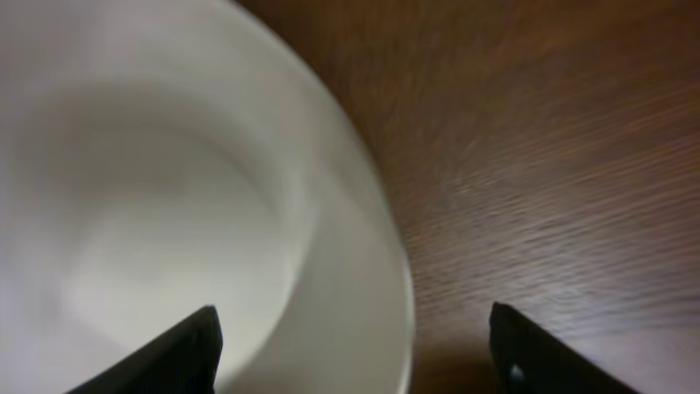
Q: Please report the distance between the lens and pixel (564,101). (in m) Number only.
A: 0.128
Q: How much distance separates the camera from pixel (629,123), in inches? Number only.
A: 5.1
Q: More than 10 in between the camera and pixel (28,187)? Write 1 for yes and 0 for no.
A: 0
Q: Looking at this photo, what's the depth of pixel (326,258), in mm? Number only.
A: 142
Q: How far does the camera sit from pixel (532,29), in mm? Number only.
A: 124
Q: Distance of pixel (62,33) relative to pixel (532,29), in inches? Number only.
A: 6.7
